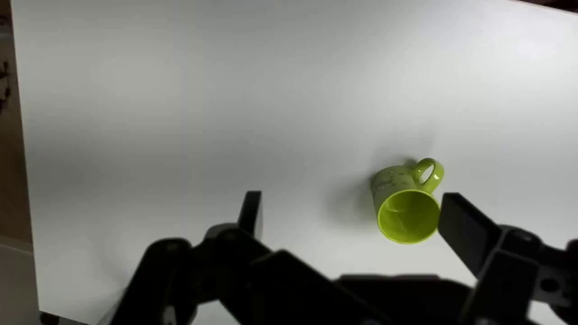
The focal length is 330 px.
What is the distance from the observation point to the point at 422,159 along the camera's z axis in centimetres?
49.3

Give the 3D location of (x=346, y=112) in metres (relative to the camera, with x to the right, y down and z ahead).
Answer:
(0.085, -0.080, 0.506)

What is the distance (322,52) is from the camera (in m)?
0.48

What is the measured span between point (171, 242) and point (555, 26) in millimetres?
541

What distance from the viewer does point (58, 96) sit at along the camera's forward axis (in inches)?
22.12

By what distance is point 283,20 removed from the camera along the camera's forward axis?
472 mm

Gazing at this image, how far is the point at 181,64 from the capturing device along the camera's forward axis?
51.4 centimetres

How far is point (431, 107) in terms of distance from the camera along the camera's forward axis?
48.8 cm

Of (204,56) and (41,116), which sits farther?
(41,116)

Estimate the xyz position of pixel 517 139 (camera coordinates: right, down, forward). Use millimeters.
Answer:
(334, -36, 488)

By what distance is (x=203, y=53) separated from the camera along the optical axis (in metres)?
0.50

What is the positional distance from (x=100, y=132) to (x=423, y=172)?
0.54 metres

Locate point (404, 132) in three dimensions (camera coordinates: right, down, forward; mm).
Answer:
(174, -49, 505)

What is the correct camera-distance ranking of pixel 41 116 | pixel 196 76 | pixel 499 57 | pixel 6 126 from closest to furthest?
1. pixel 499 57
2. pixel 196 76
3. pixel 41 116
4. pixel 6 126

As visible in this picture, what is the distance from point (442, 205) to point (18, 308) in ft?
6.69

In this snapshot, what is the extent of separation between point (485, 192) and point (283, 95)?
1.155 ft

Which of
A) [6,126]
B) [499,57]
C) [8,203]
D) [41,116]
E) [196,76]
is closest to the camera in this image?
[499,57]

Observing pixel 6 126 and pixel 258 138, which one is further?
pixel 6 126

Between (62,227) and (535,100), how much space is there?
0.85 m

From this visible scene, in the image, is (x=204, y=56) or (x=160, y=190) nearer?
(x=204, y=56)

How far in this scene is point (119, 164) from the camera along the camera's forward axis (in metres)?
0.59

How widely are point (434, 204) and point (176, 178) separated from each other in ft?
1.38

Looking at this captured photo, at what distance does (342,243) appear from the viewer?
59.1 centimetres
